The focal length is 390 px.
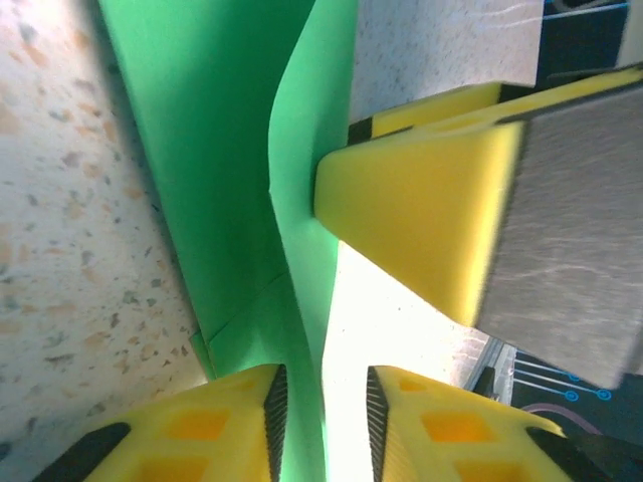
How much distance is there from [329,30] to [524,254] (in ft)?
0.186

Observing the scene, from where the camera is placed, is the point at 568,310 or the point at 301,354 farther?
the point at 301,354

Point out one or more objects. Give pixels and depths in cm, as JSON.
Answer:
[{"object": "paper", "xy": [191, 151], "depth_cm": 7.9}]

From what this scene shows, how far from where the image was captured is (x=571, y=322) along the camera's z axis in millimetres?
69

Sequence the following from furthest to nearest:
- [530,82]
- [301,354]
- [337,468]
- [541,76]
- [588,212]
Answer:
[541,76], [530,82], [337,468], [301,354], [588,212]

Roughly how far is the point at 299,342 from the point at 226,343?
0.073 feet

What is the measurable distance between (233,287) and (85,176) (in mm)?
42

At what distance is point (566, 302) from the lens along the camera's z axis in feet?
0.222

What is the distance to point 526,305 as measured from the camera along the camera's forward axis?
6.8 centimetres

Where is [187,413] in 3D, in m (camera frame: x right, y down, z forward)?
(-0.023, 0.030, 0.067)

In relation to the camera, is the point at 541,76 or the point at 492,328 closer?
the point at 492,328

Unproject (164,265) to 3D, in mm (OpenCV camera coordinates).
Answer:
(-33, 5, 82)

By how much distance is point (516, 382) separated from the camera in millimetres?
637

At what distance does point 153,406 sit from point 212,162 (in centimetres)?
4.9

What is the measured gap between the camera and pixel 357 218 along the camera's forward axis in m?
0.078

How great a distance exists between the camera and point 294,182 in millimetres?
80

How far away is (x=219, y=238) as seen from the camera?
9.0 cm

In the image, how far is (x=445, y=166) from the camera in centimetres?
6.3
